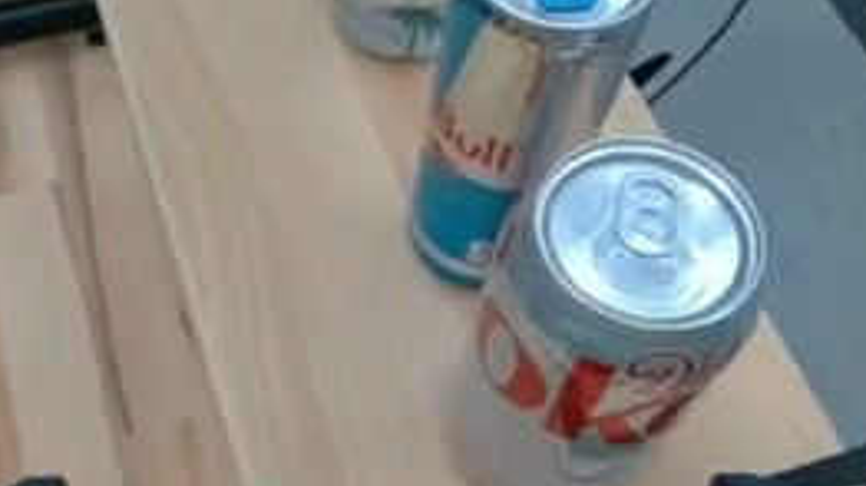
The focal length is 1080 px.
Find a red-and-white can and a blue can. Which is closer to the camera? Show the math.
Red-and-white can: pixel (613, 325), depth ≈ 24.4 cm
Blue can: pixel (530, 74), depth ≈ 28.3 cm
Compare the depths: 24.4 < 28.3
Closer to the camera: red-and-white can
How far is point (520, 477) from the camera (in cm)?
32.0
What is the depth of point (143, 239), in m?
0.56
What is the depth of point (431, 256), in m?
0.38
